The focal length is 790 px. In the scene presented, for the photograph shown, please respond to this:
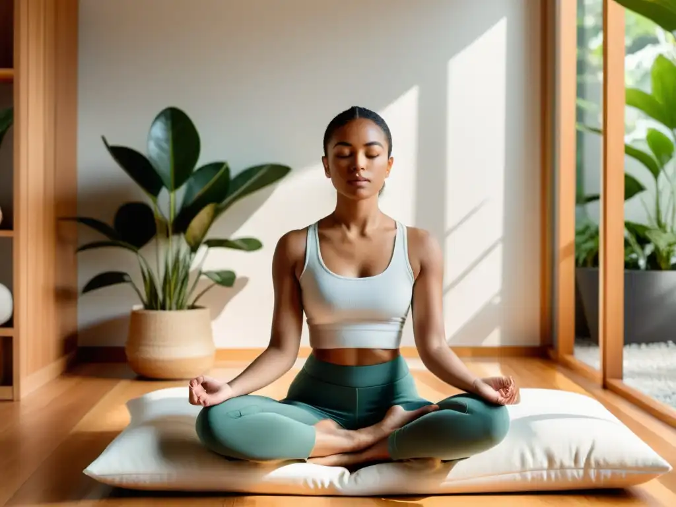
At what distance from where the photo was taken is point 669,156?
11.2 feet

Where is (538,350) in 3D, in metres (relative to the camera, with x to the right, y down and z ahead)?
(0.95, 0.46, 3.75)

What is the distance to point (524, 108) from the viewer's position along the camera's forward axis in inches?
146

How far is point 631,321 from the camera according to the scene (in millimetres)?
3580

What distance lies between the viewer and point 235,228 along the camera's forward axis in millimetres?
3646

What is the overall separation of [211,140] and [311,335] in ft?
6.32

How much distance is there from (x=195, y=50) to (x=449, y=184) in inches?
52.1

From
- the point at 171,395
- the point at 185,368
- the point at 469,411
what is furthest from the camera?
the point at 185,368

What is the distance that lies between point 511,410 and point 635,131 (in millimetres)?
1983

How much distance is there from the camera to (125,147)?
3.16 meters

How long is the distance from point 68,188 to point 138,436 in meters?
1.98

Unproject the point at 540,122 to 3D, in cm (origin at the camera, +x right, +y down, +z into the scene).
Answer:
(95, -62, 372)

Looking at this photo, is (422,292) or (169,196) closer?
(422,292)

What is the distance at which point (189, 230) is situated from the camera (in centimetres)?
316

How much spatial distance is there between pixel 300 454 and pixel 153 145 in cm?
178

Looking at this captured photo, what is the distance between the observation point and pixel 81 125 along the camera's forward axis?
358 cm

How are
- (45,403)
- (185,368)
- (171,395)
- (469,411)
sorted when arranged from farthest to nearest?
(185,368) > (45,403) > (171,395) > (469,411)

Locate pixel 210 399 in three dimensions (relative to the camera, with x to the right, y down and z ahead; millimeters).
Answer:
(-266, 305, 1651)

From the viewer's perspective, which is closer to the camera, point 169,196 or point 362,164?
point 362,164

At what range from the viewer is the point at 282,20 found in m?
3.64

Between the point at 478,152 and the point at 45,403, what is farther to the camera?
the point at 478,152

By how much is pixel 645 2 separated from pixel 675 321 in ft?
6.92

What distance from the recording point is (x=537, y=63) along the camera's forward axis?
372 cm
